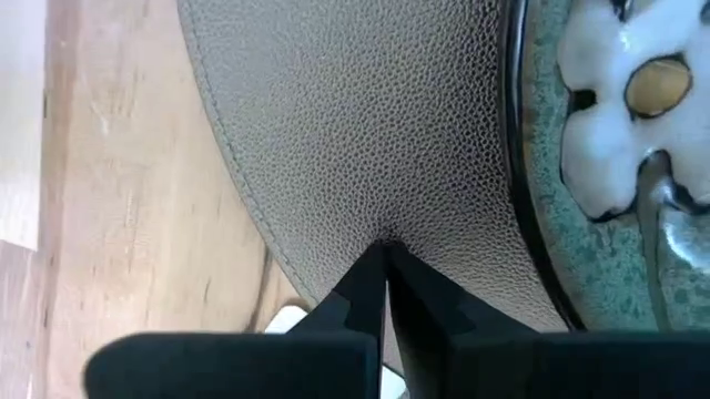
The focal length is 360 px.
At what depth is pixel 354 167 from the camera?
0.325ft

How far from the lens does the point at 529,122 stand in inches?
3.30

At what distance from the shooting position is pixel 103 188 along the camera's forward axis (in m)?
0.114

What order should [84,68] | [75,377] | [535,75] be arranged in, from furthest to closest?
[75,377]
[84,68]
[535,75]

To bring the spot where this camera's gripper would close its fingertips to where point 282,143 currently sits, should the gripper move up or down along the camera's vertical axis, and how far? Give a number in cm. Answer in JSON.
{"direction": "up", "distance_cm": 3.6}

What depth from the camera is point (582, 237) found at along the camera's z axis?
3.49 inches

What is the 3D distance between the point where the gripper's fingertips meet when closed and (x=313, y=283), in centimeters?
2.5

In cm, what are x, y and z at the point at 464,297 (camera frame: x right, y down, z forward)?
(2.2, 1.9, 7.3)

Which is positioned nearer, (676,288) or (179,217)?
(676,288)

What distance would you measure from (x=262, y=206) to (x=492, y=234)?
0.066 metres

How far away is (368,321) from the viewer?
0.063 meters

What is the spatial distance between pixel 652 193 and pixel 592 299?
3.0cm

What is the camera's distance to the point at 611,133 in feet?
0.266

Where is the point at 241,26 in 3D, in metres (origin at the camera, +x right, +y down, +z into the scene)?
(-0.030, -0.046, 0.093)

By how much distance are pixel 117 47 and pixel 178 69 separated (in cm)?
1.9

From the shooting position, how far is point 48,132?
111mm

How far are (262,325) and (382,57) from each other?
9.2 cm

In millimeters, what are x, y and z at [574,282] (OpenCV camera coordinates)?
(56, 20, 92)

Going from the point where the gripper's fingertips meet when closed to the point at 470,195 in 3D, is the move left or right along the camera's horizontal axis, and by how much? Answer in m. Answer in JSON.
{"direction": "right", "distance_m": 0.019}

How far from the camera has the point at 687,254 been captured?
3.32 inches

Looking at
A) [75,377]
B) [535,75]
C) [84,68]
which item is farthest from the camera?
[75,377]

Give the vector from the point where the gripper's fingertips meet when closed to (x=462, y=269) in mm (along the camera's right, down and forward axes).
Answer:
(19, -1, -10)

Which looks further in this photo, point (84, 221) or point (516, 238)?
point (84, 221)

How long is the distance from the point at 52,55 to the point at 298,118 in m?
0.075

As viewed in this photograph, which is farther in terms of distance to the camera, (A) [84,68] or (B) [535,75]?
(A) [84,68]

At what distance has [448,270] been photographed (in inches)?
3.97

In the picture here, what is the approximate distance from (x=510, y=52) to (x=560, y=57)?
0.41 inches
